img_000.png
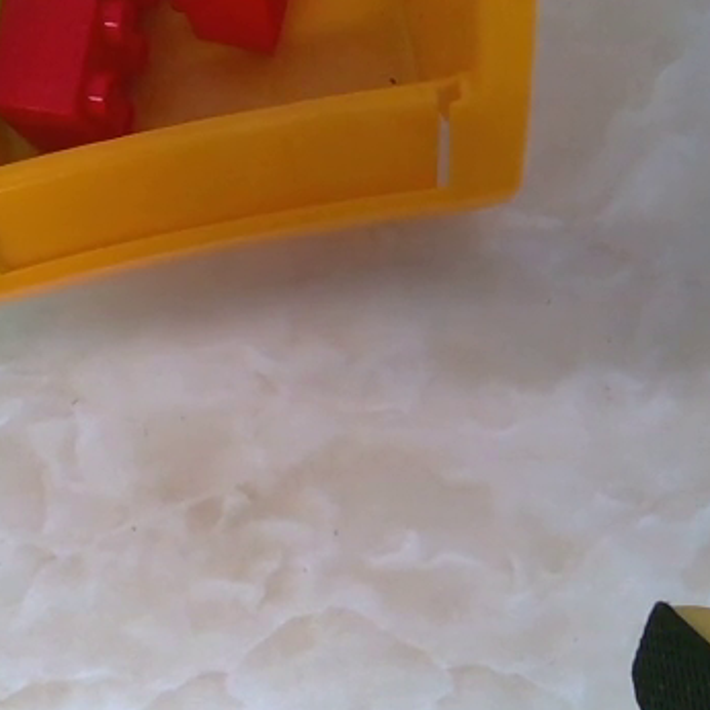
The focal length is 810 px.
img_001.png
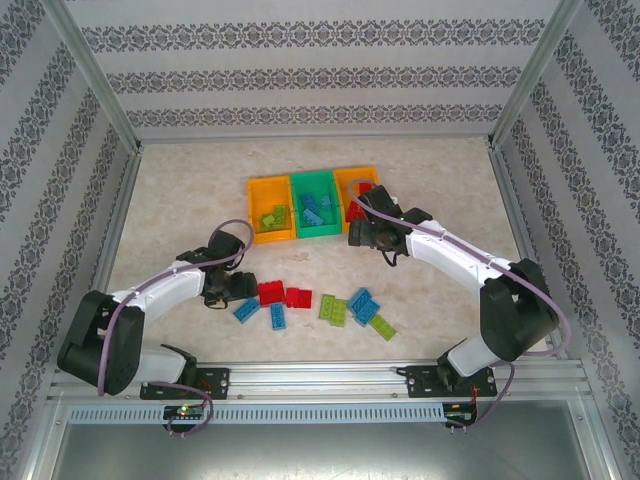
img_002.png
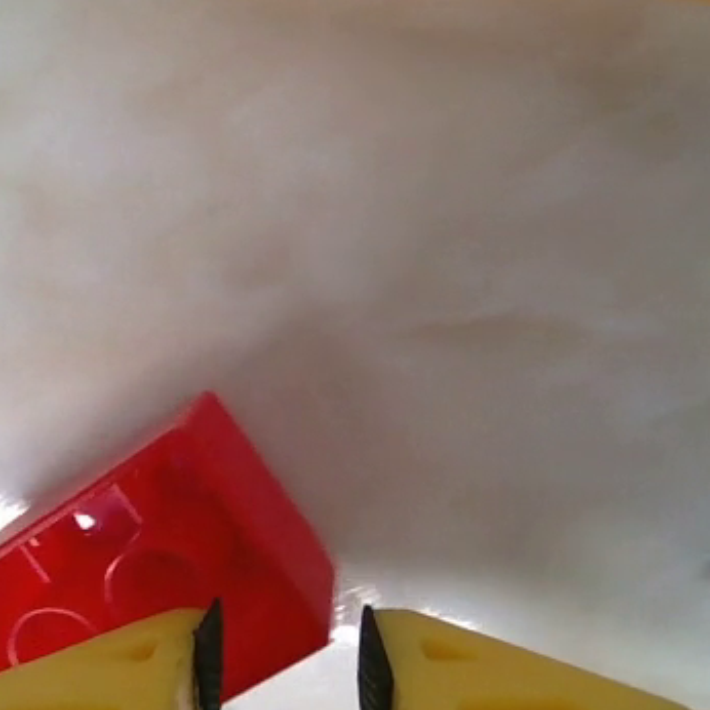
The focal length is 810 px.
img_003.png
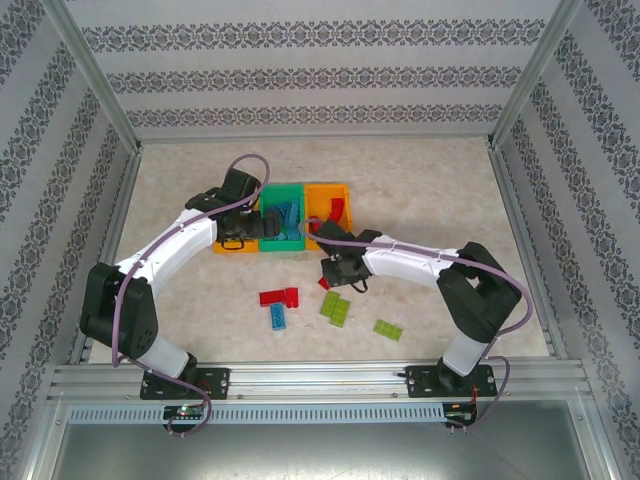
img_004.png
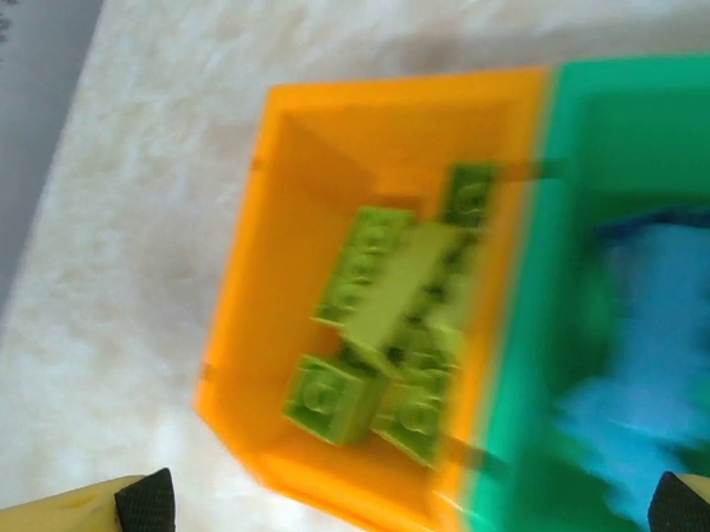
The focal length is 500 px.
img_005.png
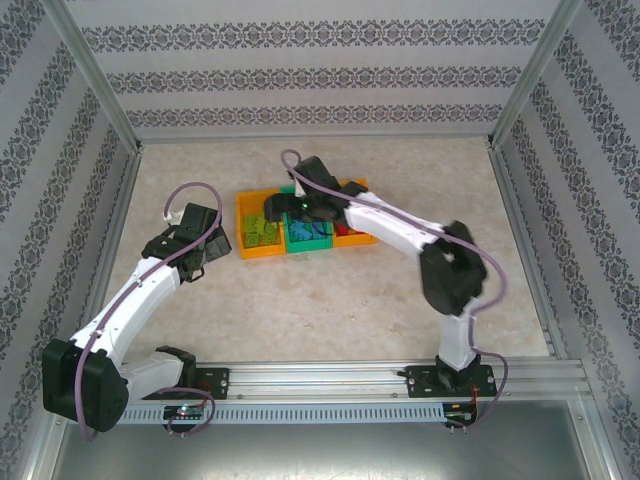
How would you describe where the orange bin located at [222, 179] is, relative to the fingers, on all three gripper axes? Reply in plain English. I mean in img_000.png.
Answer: The orange bin located at [222, 179] is 12 mm left, 35 mm up and 79 mm forward.
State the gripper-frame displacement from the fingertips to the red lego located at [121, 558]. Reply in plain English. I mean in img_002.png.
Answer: It needs 22 mm left, 2 mm up and 13 mm forward.
